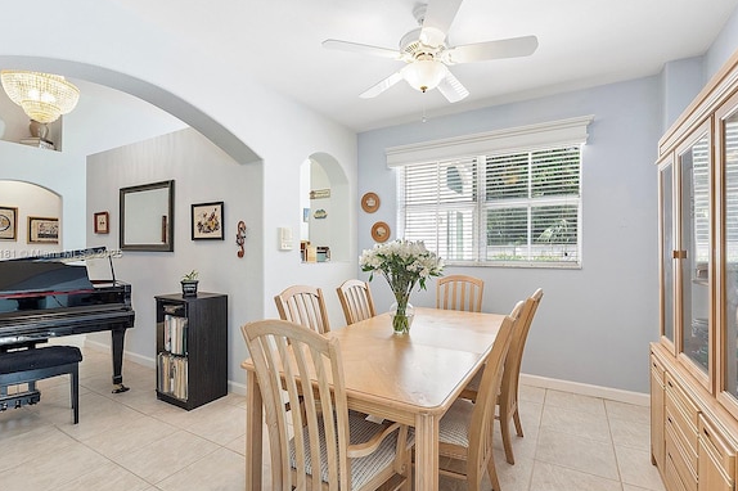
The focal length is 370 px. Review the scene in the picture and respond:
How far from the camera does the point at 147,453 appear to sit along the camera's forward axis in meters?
2.27

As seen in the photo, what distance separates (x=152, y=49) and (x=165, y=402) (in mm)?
2677

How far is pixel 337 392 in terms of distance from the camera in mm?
1198

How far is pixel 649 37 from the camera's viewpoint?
8.08ft

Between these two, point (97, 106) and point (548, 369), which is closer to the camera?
point (548, 369)

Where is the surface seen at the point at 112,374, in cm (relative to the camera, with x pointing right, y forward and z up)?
(-254, 359, -128)

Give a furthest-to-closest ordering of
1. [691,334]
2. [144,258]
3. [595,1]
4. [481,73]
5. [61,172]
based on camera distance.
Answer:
[61,172] > [144,258] > [481,73] > [595,1] > [691,334]

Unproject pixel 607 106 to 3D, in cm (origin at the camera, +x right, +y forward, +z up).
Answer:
(202, 313, 118)

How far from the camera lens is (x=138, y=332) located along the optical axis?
4.09 m

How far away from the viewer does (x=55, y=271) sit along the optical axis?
302 cm

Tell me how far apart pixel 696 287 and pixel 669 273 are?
0.43 m

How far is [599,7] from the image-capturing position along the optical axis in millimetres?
2155

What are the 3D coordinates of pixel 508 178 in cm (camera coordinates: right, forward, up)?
(135, 355, 65)

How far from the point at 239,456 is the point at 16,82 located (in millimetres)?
3607

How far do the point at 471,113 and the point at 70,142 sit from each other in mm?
5736

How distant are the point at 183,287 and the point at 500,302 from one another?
2.90 metres

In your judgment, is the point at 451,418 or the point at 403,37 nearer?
the point at 451,418

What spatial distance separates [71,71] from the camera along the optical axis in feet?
6.84

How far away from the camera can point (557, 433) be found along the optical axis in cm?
248

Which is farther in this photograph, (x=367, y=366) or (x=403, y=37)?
(x=403, y=37)

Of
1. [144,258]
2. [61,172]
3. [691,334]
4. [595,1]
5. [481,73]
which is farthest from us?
[61,172]

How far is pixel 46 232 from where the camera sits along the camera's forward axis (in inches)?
228

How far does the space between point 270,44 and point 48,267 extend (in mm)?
2589
